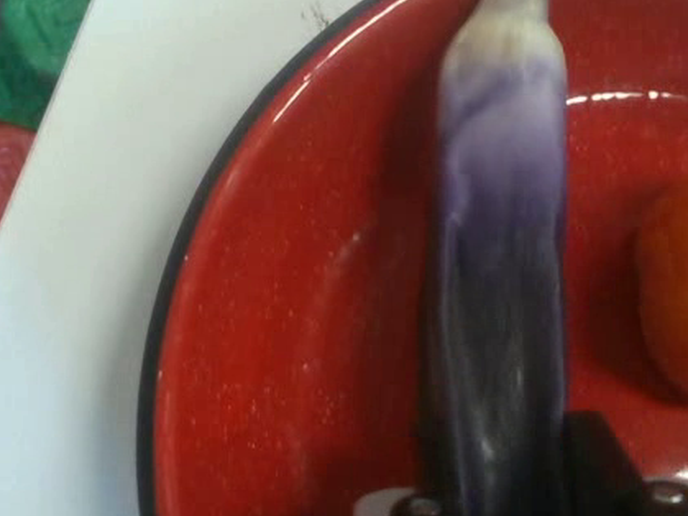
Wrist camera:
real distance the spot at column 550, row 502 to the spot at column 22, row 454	0.124 meters
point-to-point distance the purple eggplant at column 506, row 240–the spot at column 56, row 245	0.116 meters
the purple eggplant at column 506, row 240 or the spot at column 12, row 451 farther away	The spot at column 12, row 451
